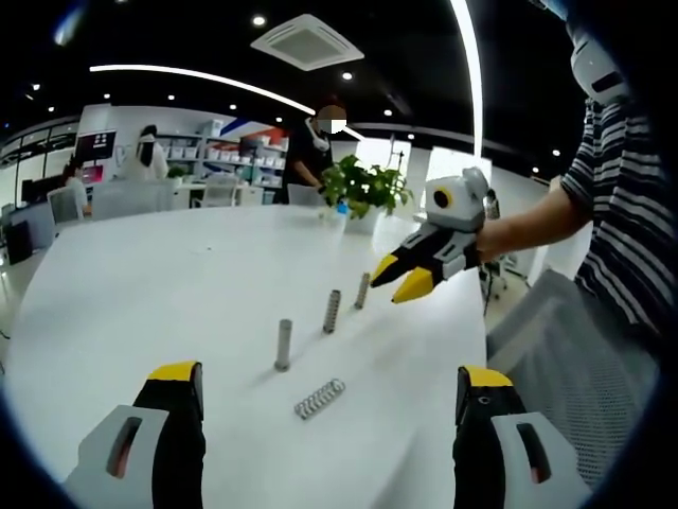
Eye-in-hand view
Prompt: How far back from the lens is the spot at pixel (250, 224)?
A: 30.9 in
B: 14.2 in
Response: A

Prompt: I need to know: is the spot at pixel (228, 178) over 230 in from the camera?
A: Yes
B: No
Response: B

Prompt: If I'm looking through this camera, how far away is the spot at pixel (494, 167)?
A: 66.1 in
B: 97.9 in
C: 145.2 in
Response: C

